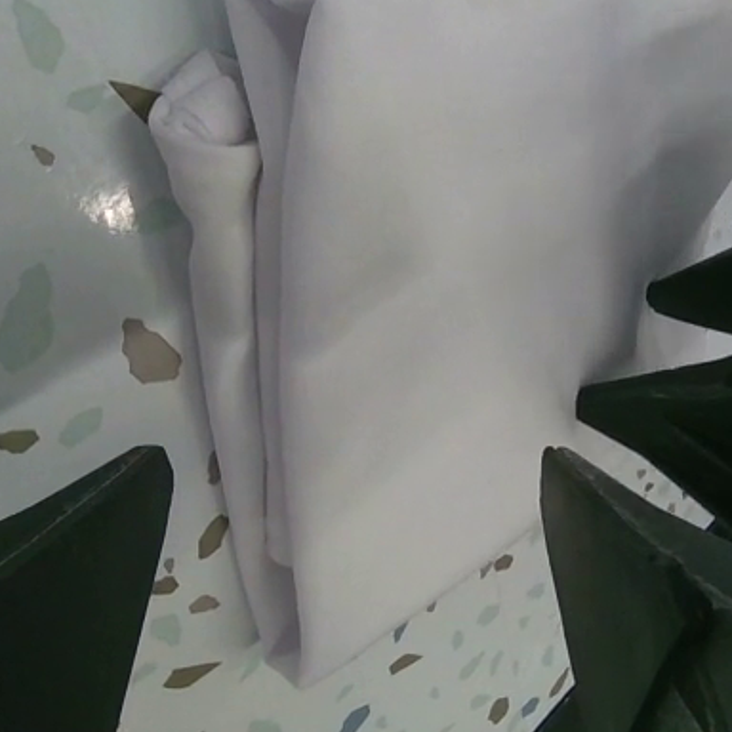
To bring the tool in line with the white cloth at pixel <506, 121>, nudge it right.
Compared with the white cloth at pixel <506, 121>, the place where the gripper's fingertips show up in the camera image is lower.
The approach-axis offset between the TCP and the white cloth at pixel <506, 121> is 0.10 metres.
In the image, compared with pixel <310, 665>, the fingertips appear higher.
